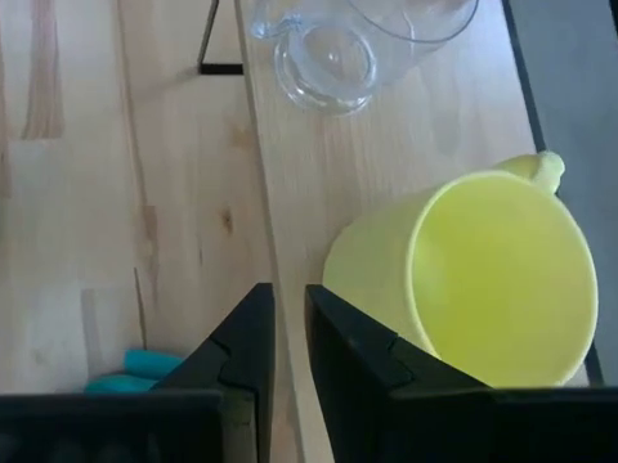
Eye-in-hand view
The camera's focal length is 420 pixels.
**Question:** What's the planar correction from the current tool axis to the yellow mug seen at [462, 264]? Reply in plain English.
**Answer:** In the tool frame, pointing the fingers straight at the yellow mug seen at [462, 264] calls for a shift of 8.8 centimeters to the right and 3.1 centimeters down.

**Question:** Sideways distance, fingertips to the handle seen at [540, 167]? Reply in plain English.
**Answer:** Compared with the fingertips, the handle seen at [540, 167] sits off to the side by 10.6 centimeters to the right.

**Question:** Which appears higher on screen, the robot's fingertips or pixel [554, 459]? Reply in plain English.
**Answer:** The robot's fingertips are higher in the photo.

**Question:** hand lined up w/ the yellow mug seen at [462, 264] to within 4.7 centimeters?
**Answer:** Nope.

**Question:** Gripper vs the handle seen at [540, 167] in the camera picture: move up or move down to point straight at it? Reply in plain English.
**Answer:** As shown by the wrist cam, the gripper reaches the handle seen at [540, 167] in aim by moving up.

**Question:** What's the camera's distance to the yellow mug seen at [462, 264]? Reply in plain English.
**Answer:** The scene depth at the yellow mug seen at [462, 264] is 20.2 centimeters.

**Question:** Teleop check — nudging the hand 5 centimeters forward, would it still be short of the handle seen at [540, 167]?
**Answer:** Yep.

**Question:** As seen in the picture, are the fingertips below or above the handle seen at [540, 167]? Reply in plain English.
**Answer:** In the picture, the fingertips are below the handle seen at [540, 167].

